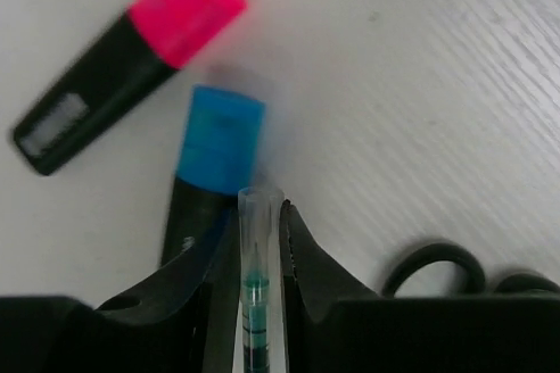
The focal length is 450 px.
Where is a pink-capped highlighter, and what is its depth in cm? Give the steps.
Pixel: (196, 0)
Endpoints: (101, 36), (152, 91)
Size in pixels = √((152 - 101)² + (91 - 36)²) = 75 px
Real size ≈ 2.4 cm
Distance from the camera = focal length × real size / size in pixels = 450 × 2.4 / 75 = 14.4 cm
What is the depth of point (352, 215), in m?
0.159
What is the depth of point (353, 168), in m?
0.155
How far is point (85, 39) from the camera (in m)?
0.166
